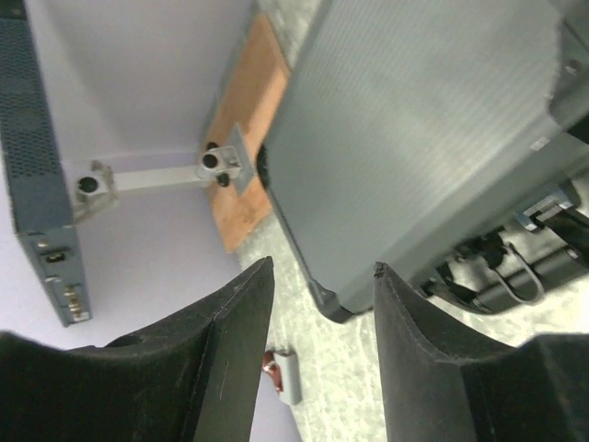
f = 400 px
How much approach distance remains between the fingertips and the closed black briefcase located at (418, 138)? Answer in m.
0.116 m or so.
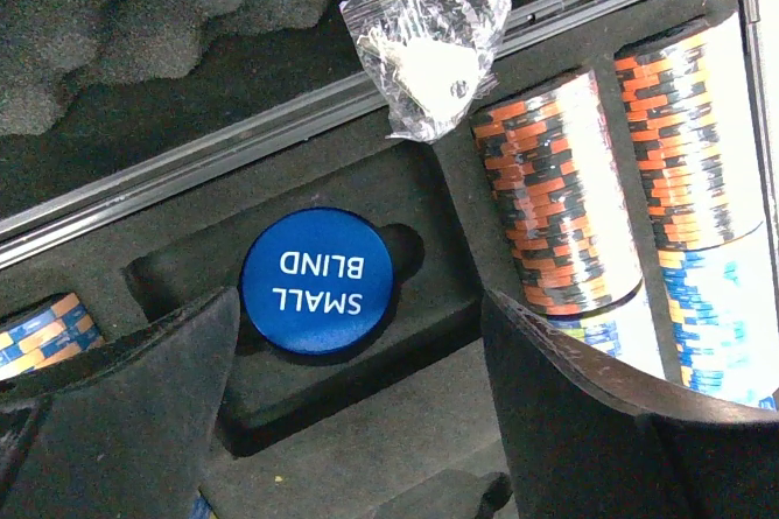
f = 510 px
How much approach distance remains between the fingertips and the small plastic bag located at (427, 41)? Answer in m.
0.036 m or so.
